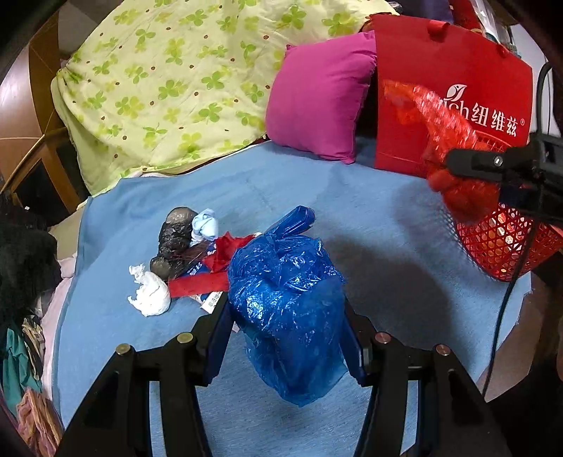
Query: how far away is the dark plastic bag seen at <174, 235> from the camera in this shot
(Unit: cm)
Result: 26.4 cm
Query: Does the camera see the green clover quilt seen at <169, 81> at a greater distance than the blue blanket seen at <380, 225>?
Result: yep
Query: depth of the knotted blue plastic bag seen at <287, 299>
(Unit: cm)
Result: 9.2 cm
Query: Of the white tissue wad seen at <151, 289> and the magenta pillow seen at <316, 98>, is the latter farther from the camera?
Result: yep
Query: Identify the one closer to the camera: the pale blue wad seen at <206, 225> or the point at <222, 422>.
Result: the point at <222, 422>
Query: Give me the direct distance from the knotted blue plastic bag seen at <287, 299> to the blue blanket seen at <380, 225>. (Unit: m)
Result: 0.238 m
